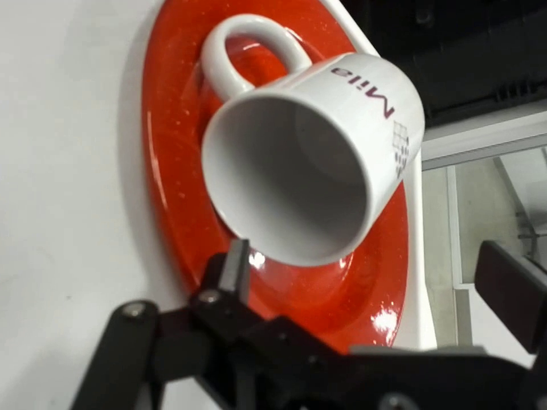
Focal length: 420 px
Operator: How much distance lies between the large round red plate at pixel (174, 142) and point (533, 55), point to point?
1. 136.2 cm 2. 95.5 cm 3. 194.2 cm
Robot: 1
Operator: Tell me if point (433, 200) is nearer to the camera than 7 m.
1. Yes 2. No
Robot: 1
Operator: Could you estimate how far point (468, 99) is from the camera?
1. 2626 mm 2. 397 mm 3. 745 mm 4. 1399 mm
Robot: 4
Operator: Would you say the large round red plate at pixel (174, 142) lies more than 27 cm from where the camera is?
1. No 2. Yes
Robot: 1
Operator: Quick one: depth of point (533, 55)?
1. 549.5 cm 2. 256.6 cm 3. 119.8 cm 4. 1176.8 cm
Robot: 3
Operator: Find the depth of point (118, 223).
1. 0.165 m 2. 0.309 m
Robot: 1
